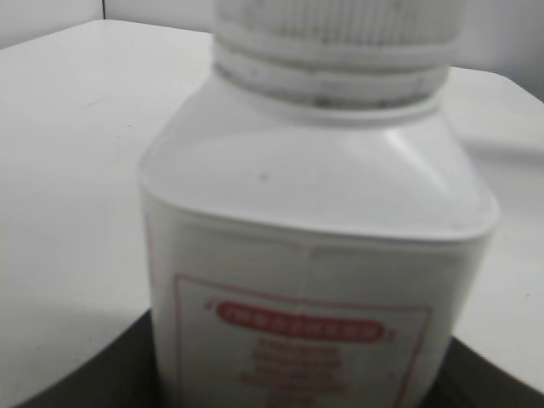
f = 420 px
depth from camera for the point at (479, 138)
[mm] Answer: About 367 millimeters from the camera.
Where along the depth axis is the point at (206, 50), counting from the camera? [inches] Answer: Close to 20 inches.
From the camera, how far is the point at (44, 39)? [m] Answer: 0.47 meters or so.
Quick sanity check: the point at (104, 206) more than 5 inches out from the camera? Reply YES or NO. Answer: YES
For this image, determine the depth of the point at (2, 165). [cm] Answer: It's roughly 24 centimeters from the lens.
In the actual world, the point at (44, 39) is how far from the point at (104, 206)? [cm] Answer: Around 35 centimeters.
